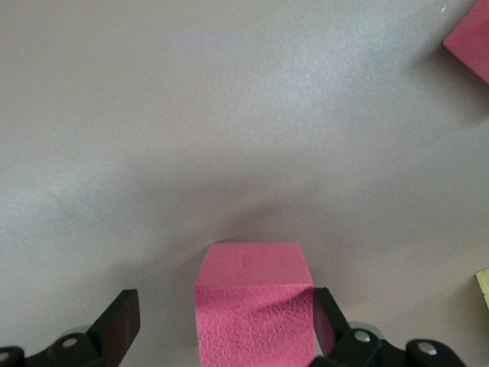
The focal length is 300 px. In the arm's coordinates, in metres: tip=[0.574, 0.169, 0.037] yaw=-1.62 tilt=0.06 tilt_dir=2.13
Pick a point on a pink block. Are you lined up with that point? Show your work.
Pink block: pixel (254, 287)
Going straight down, the gripper lands at: (226, 292)
Offset right in the image ≈ 0.015 m
Offset up in the image ≈ 0.013 m
Image right, in the arm's axes = (cos(yaw), sin(yaw)) = (cos(-1.62), sin(-1.62)) = (-0.049, -0.999)
Image up, in the arm's axes = (-sin(yaw), cos(yaw)) = (0.999, -0.049)
Move = offset right × image right + offset up × image up = 0.015 × (-0.049, -0.999) + 0.013 × (0.999, -0.049) = (0.012, -0.016) m
New position = tip + move = (0.574, 0.169) + (0.012, -0.016) = (0.586, 0.153) m
Distance to move = √(0.012² + (-0.016)²) = 0.02000 m
Lined up (within 0.02 m)? 0.02000 ≥ 0.02, so no
